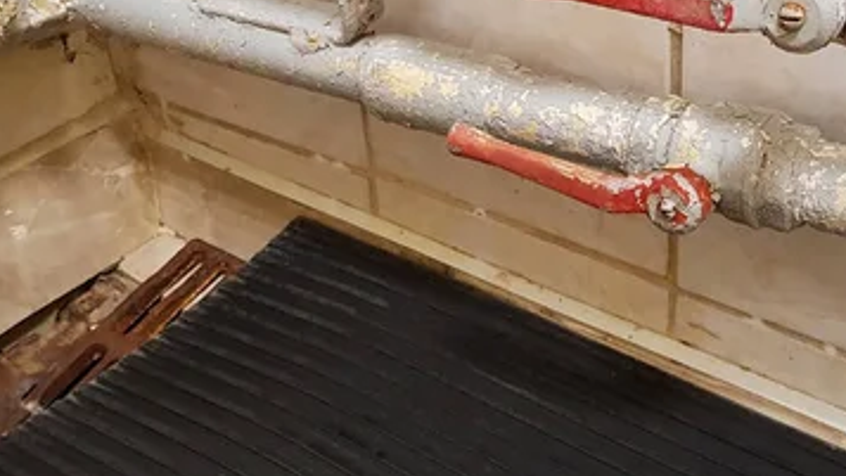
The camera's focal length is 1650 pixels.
Prompt: In this picture, how far from the camera is the red valve handle at [593, 183]? [inches]
Response: 24.0 inches

Prompt: What's the physical length of the red valve handle at [593, 183]? [inches]
Response: 4.0 inches

